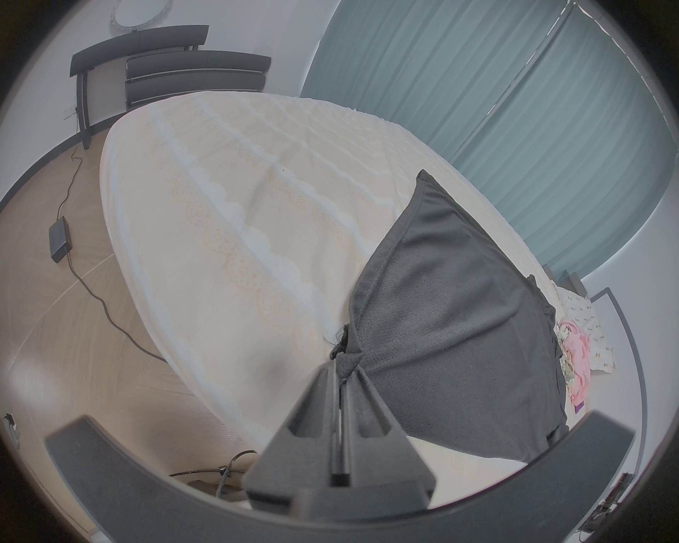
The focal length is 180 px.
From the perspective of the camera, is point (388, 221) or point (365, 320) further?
point (388, 221)

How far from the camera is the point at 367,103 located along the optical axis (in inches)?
50.91

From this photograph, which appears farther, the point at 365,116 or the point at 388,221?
the point at 365,116

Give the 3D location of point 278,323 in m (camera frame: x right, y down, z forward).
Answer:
(-0.032, 0.028, 0.094)

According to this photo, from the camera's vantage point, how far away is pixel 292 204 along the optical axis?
146 millimetres

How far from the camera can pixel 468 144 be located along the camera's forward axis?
1.035 meters

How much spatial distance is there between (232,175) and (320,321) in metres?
0.143

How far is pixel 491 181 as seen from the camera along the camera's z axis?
108.4 centimetres

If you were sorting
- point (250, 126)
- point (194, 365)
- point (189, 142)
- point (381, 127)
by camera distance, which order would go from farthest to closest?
point (381, 127), point (250, 126), point (189, 142), point (194, 365)

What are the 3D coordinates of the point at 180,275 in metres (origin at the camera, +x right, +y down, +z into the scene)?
(-0.091, 0.002, 0.085)

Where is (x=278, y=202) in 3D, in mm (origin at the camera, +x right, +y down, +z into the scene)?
(-49, -56, 141)

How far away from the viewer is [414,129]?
1222mm

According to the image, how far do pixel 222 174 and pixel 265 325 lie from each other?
0.448ft

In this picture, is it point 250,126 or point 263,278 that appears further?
point 250,126

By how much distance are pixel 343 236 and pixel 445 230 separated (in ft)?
0.559

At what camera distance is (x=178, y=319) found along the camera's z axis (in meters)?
0.077

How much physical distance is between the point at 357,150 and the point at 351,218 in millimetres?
223

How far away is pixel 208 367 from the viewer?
2.88 inches

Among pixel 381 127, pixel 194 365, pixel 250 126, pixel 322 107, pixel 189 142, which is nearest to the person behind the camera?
pixel 194 365

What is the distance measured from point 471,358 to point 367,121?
74.5cm

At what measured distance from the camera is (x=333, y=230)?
0.484 feet

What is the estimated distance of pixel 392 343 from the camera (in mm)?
115

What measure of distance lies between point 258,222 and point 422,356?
0.496ft
